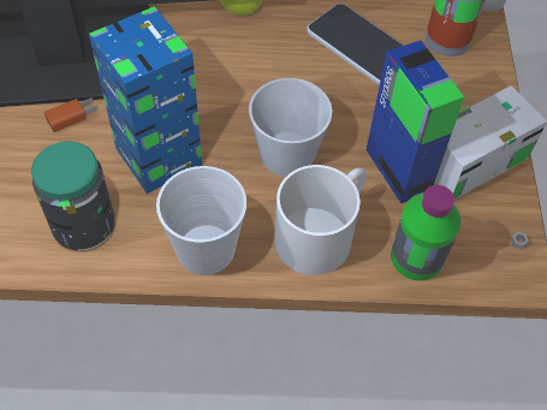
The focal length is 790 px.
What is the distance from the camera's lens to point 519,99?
0.886 metres

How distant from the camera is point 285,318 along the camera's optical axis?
6.000ft

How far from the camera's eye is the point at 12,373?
68.85 inches

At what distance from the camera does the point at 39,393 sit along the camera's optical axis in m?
1.727

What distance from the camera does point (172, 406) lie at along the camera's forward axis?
171.7 centimetres

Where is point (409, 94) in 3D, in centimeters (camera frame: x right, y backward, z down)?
(13.6, -77.5, -11.1)

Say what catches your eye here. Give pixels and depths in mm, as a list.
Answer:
- box [412, 119]: 788 mm
- phone [354, 40]: 1018 mm
- jar [73, 195]: 765 mm
- bottle [426, 233]: 771 mm

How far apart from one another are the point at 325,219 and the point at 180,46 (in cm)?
25.5

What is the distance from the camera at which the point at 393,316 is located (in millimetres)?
1836

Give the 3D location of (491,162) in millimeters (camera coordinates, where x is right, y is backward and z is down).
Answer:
(245, -873, -47)

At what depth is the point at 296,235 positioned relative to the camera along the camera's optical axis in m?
0.785

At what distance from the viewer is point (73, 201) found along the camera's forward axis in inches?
30.44

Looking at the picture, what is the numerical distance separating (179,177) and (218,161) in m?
0.128
